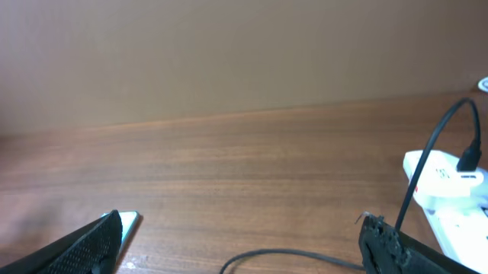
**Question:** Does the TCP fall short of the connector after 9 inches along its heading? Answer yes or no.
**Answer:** No

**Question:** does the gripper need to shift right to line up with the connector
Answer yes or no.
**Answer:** Yes

